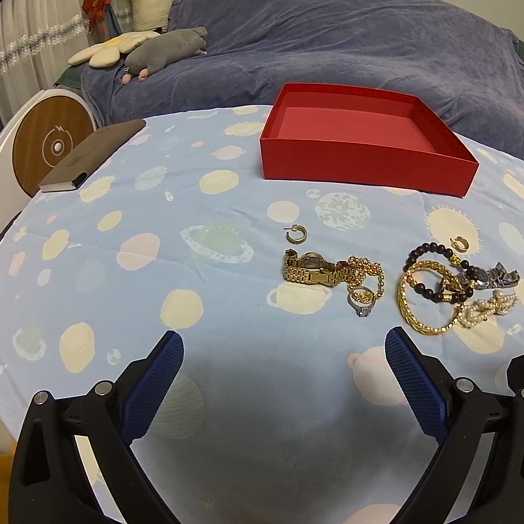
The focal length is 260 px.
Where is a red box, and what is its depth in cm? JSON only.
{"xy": [322, 132], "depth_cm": 33.8}
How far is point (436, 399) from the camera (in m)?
0.063
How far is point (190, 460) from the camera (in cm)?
11.2
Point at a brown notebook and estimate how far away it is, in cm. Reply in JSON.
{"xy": [93, 151], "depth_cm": 33.6}
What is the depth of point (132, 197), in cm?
26.5
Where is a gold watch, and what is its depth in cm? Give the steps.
Position in the image: (311, 268)
Endpoints: (283, 264), (348, 273)
Span in the image = sqrt((348 - 283)^2 + (273 - 264)^2) = 66 px
Real span: about 4.8 cm
Depth = focal length * real span / span in the image = 260 * 4.8 / 66 = 18.9 cm
